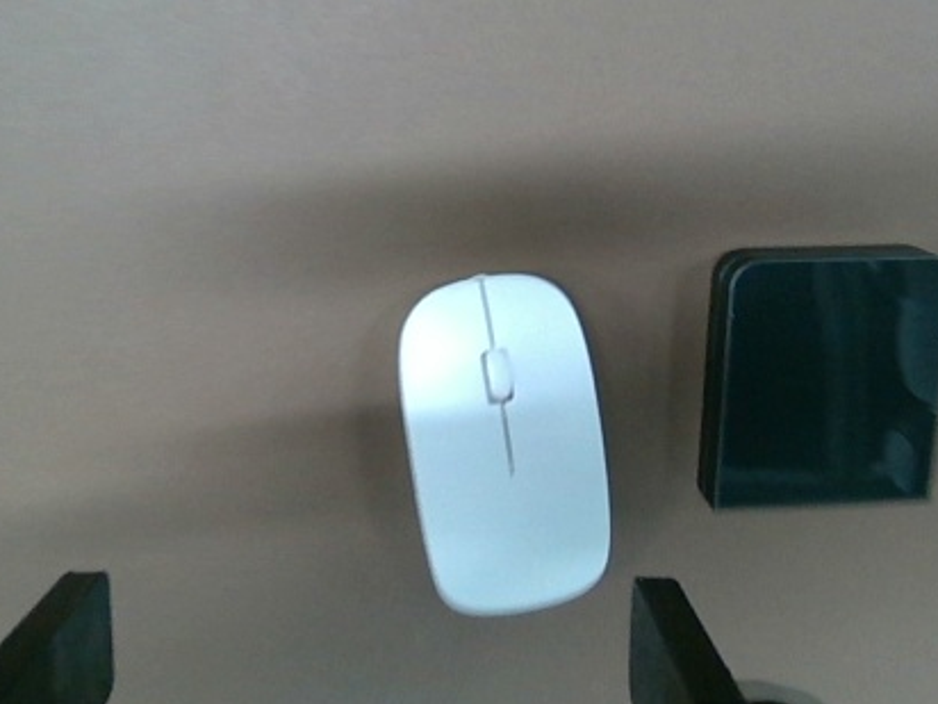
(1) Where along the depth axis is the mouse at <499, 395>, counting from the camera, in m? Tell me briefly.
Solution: In camera coordinates, the mouse at <499, 395> has a depth of 0.261 meters.
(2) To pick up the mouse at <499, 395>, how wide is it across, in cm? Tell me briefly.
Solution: To fit around the mouse at <499, 395>, the fingers should spread 5.8 centimeters.
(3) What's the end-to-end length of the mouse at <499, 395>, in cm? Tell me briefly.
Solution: Measured along its longest side, the mouse at <499, 395> is about 10.9 centimeters.
